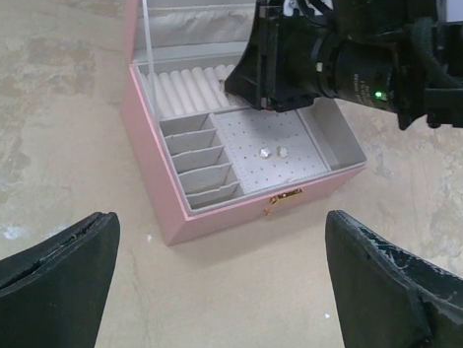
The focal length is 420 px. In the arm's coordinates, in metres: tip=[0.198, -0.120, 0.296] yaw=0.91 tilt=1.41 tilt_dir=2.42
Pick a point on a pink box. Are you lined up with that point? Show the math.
Pink box: pixel (237, 162)
Where the gripper would land, going straight down: (118, 338)
Error right in the picture ≈ 0.082 m
Error up in the picture ≈ 0.156 m
Picture right, in the arm's axes = (cos(yaw), sin(yaw)) = (cos(0.91), sin(0.91)) = (0.614, 0.790)
Picture up, in the arm's axes = (-sin(yaw), cos(yaw)) = (-0.790, 0.614)
Move = error right · picture right + error up · picture up = 0.082 · (0.614, 0.790) + 0.156 · (-0.790, 0.614) = (-0.073, 0.161) m
New position = tip + move = (0.198, -0.120) + (-0.073, 0.161) = (0.125, 0.041) m
Length of the move = √((-0.073)² + 0.161²) = 0.177 m
Lined up (within 0.02 m)? 0.177 ≥ 0.02, so no
